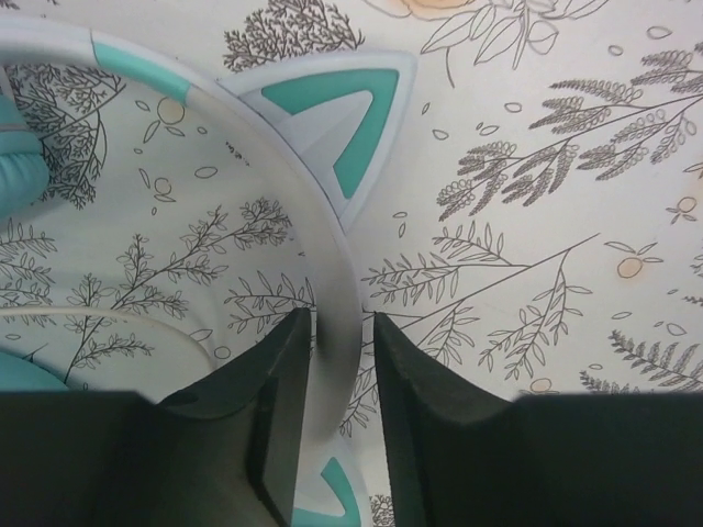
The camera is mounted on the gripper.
From the camera, how far is the teal ear cup seen at (19, 143)?

5.3 in

From where this photo was taken, how far away is point (411, 205)?

5.9 in

Estimate, in the real 3D scene, the distance from point (411, 205) to point (64, 254).

5.1 in

Between point (64, 254) and point (241, 126), which is nearer the lens?

Point (241, 126)

Tell me the distance between the camera and point (695, 292).

6.2 in

Distance from the teal ear cup seen at (19, 143) to point (506, 94)?

6.2 in

